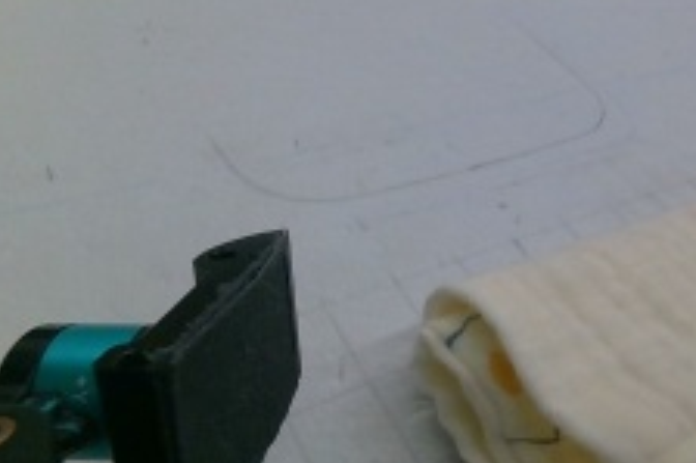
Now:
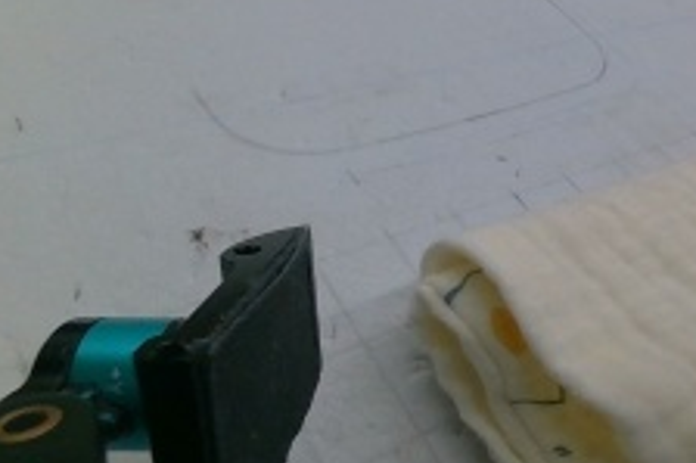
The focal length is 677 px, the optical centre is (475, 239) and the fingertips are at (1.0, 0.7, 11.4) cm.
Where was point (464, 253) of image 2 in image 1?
[464, 299]
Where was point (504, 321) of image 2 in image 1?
[502, 364]
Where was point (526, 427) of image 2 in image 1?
out of view
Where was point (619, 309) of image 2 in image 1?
[611, 353]
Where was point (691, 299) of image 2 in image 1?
[679, 344]
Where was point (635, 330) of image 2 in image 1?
[625, 374]
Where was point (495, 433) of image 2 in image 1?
out of view
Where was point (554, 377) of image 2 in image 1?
[548, 418]
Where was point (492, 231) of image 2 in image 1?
[491, 278]
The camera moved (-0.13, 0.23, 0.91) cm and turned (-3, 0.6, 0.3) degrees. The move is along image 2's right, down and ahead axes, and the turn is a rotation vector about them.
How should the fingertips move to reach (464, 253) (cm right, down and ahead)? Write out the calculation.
Match in image 1: (464, 299)
Lens distortion: small
With the camera's turn undone = (464, 299) rotated by (3, -0.6, -0.3) degrees = (457, 263)
Disparity in y = 263 - 253 = 10 px
Pixels from centre = 263 - 239 = 24 px
Depth = (focal length · move down - pixels from centre · move ahead) / disparity = (677 · 0.23 - 24 · 0.91) / 10 = (155.71 - 21.84) / 10 = 133.87 / 10 = 13.4 cm
Right of the camera = (x - centre x) · depth / focal length = (464 - 475) · 13.4 / 677 = -0.2 cm
Down from the camera = (y - centre y) · depth / focal length = (253 - 239) · 13.4 / 677 = 0.3 cm
From the fingertips = (right, down, depth) - fingertips = (-0.2, 0.3, 13.4) - (1.0, 0.7, 11.4) = (-1.2, -0.4, 2.0) cm
Between the fingers? no
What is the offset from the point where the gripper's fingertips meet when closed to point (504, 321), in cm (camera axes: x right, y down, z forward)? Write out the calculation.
Match in image 1: (502, 364)
Lens distortion: small
With the camera's turn undone = (502, 364) rotated by (3, -0.6, -0.3) degrees = (495, 328)
Disparity in x = 495 - 504 = -9 px, too small to triangulate
Estimated depth ≈ 12.4 cm
Right of the camera = (x - centre x) · depth / focal length = (504 - 475) · 12.4 / 677 = 0.5 cm
Down from the camera = (y - centre y) · depth / focal length = (321 - 239) · 12.4 / 677 = 1.5 cm
From the fingertips = (right, down, depth) - fingertips = (0.5, 1.5, 12.4) - (1.0, 0.7, 11.4) = (-0.5, 0.8, 1.0) cm
Between the fingers? maybe
